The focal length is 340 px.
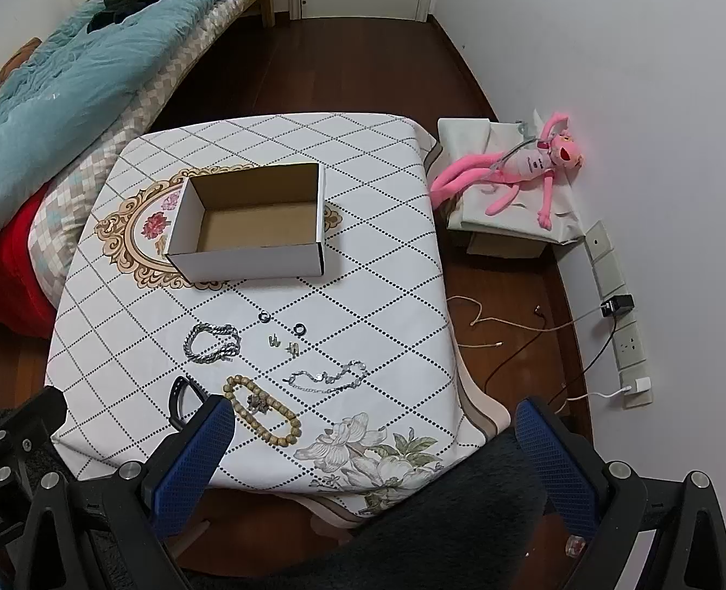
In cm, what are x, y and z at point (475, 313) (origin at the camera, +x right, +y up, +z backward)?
(29.9, -4.8, -86.1)

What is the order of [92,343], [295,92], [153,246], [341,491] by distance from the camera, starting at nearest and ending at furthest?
[341,491], [92,343], [153,246], [295,92]

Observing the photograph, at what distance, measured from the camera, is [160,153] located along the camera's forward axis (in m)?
0.488

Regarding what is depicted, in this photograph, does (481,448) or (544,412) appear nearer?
(544,412)

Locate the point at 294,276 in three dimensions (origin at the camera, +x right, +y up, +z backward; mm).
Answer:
(-82, 23, -399)

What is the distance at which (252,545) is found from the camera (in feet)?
1.958

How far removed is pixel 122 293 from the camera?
0.379 m

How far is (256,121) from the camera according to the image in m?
0.520

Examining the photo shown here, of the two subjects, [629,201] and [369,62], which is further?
[369,62]

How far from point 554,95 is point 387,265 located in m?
0.802

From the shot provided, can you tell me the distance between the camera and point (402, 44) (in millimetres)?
1512

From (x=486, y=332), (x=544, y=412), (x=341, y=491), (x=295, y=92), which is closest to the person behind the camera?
(x=544, y=412)

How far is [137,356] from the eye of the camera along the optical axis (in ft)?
1.139

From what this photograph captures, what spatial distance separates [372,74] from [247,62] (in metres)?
0.674

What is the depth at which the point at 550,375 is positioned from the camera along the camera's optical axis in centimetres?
79.9

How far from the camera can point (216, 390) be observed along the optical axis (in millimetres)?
339

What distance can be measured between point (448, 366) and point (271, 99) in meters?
1.351

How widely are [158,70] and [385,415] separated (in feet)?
3.064

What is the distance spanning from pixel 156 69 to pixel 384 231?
2.444ft

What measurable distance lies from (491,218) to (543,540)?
0.876 m

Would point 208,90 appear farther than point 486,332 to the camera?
Yes

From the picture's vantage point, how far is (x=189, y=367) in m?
0.348

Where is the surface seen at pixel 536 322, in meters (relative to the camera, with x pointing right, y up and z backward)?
(0.485, -0.077, -0.857)
